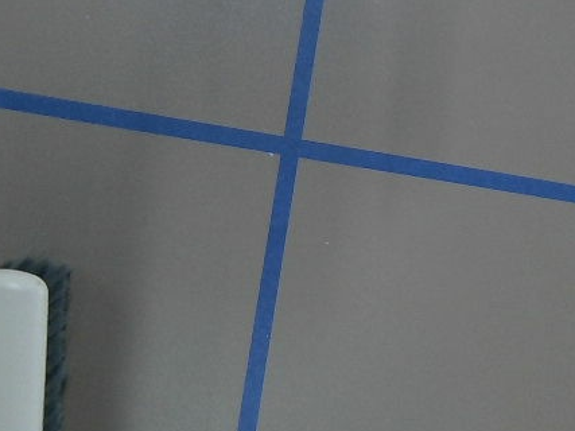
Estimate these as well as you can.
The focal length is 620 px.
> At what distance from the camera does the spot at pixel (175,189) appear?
33.0 centimeters.
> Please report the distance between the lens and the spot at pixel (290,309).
33.7 centimeters.
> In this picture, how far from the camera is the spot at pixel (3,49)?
31.9 centimeters.
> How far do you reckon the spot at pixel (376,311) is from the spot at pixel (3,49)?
24.0 centimeters.
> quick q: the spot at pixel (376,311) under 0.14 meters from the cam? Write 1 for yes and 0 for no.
0
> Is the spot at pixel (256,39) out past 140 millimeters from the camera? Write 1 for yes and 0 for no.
1
